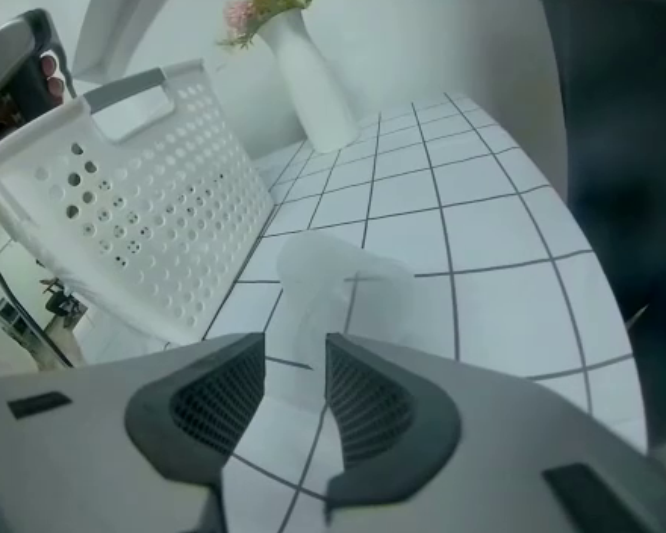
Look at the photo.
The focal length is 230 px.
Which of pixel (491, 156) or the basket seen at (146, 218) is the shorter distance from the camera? the basket seen at (146, 218)
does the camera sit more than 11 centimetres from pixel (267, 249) yep
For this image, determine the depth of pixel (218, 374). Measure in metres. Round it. 0.07 metres
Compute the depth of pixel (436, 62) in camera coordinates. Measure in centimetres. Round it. 37 centimetres
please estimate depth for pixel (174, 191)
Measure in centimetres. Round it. 16 centimetres
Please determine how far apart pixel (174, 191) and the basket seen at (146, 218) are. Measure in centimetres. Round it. 4 centimetres
